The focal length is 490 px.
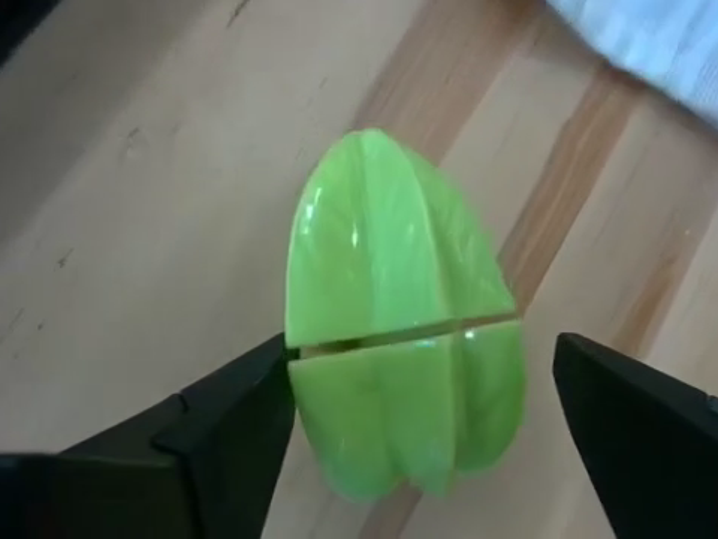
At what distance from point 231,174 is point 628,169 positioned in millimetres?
120

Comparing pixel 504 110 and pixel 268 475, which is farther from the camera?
pixel 504 110

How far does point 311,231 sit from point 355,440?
1.62 inches

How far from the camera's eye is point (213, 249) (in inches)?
4.64

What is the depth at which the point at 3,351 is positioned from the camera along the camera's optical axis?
0.107 meters

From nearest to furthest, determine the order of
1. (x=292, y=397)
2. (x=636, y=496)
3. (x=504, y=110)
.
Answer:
(x=636, y=496), (x=292, y=397), (x=504, y=110)

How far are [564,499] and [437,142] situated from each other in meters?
0.107

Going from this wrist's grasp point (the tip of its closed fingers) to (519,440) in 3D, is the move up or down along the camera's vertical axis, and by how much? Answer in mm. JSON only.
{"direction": "down", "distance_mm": 28}

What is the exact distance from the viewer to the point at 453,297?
0.296ft

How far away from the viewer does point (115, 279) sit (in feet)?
0.371

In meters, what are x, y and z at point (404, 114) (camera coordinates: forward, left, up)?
(0.131, -0.013, 0.042)

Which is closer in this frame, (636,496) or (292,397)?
(636,496)

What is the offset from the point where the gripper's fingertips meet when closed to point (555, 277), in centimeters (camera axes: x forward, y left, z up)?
(2.9, -3.9, 1.8)

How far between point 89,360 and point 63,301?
1.4 cm

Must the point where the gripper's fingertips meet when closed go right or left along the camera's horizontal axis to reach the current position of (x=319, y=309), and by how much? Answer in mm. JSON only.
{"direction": "left", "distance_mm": 26}

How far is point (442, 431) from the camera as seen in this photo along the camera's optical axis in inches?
3.50

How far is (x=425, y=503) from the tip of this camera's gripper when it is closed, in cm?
4.4

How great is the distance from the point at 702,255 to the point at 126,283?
0.559 feet

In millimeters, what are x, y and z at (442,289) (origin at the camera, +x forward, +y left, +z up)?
(87, -15, -4)

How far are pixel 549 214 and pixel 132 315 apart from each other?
0.114 meters

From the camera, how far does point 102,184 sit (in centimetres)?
11.4

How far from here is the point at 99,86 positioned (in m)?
0.116

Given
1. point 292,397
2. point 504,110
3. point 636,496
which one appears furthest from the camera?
point 504,110

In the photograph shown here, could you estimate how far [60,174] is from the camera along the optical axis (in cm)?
11.2

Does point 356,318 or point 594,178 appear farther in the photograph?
point 594,178

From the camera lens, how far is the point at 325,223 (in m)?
0.096

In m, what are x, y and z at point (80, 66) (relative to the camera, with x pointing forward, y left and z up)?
(0.115, 0.064, 0.046)
